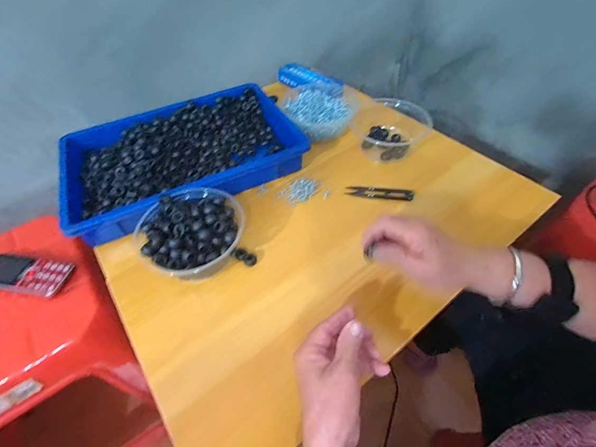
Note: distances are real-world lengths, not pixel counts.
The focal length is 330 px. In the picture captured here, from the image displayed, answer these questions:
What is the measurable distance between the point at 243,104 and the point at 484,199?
0.472 m

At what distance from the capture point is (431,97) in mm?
1053

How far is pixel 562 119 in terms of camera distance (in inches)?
32.18

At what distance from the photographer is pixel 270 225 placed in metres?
0.487

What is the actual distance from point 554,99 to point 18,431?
4.502ft

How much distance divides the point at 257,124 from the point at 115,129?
0.825 feet

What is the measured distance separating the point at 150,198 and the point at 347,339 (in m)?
0.340

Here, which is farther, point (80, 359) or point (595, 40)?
point (595, 40)

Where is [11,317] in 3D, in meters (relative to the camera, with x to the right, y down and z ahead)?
(-0.382, 0.124, 0.442)

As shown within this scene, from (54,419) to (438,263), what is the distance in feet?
2.662

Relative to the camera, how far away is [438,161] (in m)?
0.586

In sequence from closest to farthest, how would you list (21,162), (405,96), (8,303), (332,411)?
1. (332,411)
2. (8,303)
3. (21,162)
4. (405,96)

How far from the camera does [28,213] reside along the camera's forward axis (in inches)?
23.54

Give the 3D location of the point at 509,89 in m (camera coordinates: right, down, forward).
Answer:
(0.554, -0.354, 0.846)

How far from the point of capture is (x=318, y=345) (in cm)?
32.0

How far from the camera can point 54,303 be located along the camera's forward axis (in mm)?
454

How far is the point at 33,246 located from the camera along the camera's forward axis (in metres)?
0.504

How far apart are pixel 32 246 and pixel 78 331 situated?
0.169 m

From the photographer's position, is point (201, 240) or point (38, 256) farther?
point (38, 256)

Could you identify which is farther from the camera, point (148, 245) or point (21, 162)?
point (21, 162)

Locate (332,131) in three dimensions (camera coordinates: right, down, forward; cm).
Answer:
(6.1, -16.6, 58.2)

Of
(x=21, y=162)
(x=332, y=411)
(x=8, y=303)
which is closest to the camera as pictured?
(x=332, y=411)

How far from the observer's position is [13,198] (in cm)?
57.4
